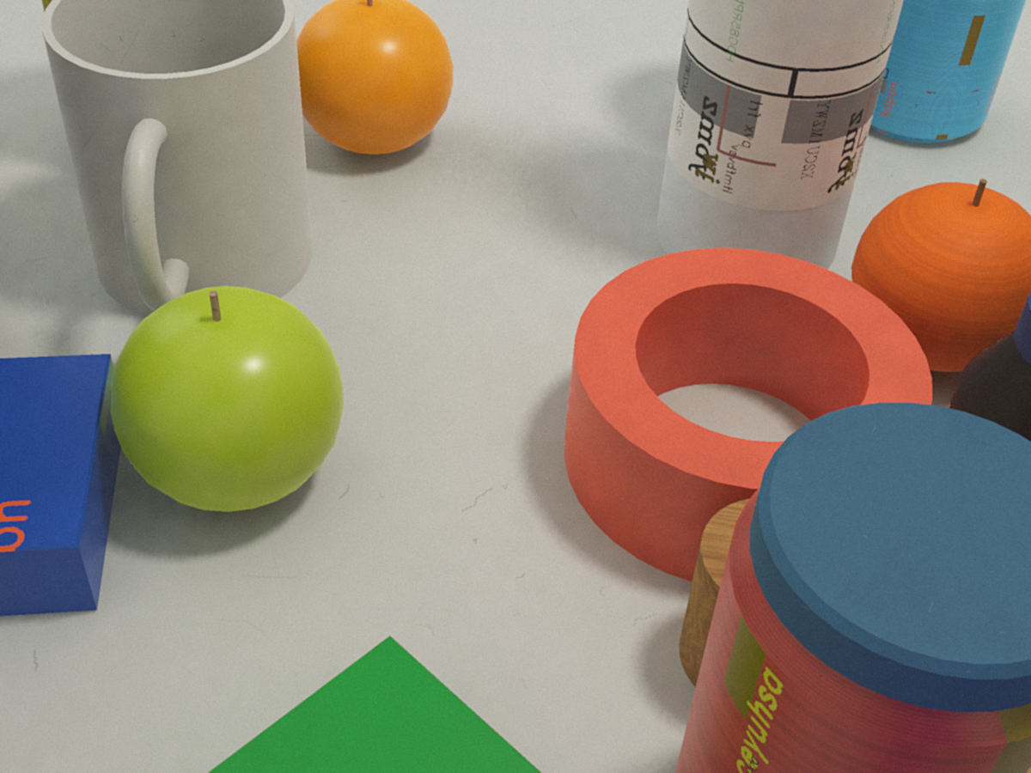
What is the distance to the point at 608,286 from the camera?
0.45 meters

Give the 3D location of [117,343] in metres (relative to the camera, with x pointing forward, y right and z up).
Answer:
(0.493, -0.148, 0.016)

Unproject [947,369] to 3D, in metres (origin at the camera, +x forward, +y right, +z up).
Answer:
(0.482, 0.157, 0.006)

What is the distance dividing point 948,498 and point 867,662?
44 millimetres

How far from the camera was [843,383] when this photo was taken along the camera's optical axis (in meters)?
0.45

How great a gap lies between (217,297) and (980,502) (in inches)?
9.01

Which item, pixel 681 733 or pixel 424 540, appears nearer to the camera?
pixel 681 733

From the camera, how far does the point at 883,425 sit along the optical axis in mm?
288

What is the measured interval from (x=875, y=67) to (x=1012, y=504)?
246 millimetres

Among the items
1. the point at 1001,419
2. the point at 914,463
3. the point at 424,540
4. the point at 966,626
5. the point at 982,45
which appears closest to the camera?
the point at 966,626

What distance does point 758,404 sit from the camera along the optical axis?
484mm

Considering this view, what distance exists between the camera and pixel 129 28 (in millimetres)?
500

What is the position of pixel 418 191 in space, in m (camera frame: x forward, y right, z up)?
(0.571, -0.042, 0.084)

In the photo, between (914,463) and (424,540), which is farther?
(424,540)

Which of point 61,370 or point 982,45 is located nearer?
point 61,370

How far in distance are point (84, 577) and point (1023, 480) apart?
0.867 ft

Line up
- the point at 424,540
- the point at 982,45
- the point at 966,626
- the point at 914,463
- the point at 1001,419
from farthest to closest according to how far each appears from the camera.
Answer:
1. the point at 982,45
2. the point at 424,540
3. the point at 1001,419
4. the point at 914,463
5. the point at 966,626

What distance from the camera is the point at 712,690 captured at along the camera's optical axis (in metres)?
0.30

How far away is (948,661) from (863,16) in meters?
0.28

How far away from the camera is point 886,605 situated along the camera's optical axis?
252mm

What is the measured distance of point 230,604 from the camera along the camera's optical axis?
1.343 ft

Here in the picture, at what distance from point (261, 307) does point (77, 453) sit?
73mm

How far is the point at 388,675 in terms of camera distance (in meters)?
0.36
